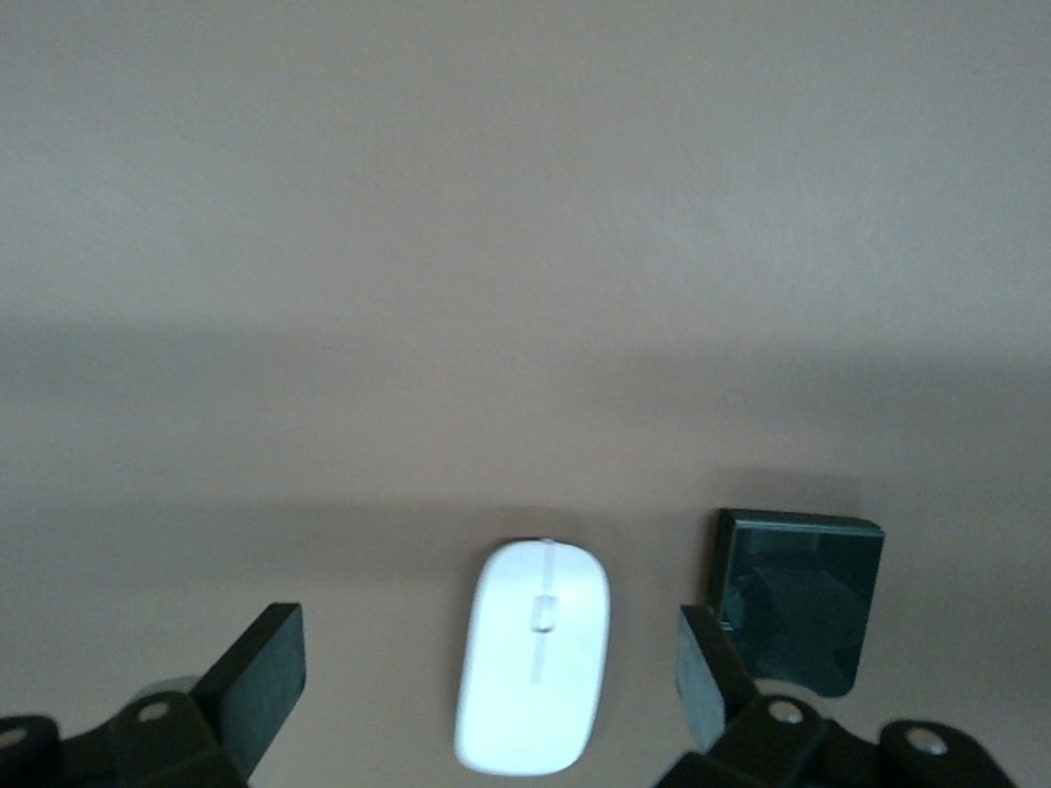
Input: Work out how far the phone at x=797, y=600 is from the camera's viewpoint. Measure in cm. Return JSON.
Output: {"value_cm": 26.5}
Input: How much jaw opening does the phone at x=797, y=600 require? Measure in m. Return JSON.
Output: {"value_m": 0.069}
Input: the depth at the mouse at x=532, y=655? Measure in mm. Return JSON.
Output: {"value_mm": 261}
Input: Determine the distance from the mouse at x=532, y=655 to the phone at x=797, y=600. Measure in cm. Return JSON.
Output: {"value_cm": 11.3}
